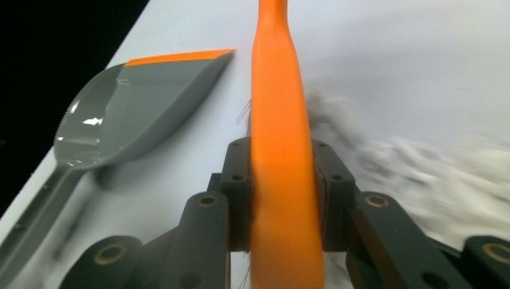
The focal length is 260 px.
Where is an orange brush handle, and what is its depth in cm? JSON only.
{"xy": [288, 267], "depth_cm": 7.2}
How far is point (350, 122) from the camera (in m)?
0.15
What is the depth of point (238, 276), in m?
0.14
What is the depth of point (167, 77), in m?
0.26
